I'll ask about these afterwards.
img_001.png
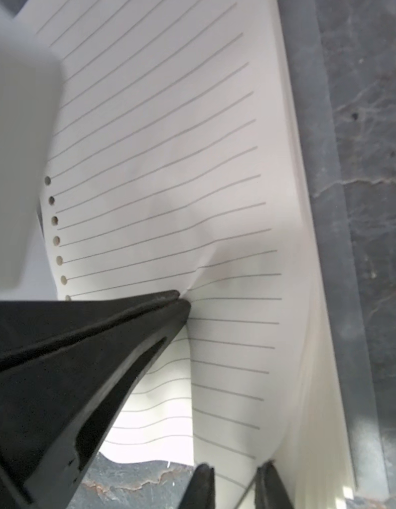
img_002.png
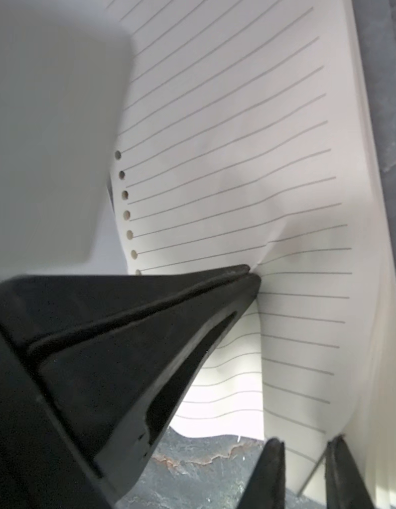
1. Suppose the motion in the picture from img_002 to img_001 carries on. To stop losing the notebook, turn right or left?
left
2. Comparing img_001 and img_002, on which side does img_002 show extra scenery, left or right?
left
